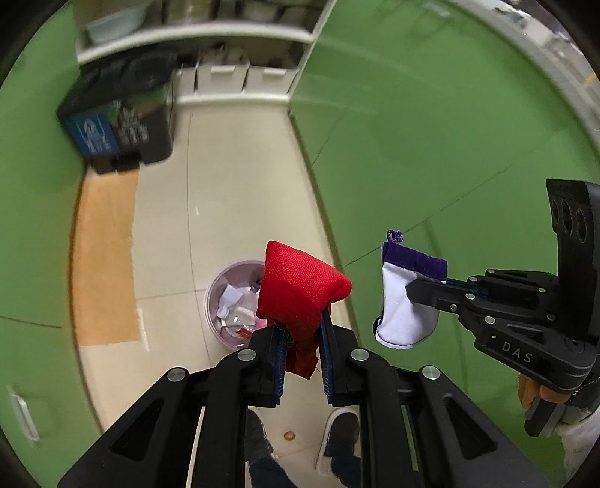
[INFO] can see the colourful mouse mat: NO
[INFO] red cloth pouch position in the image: column 300, row 289
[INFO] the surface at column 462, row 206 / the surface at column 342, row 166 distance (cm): 40
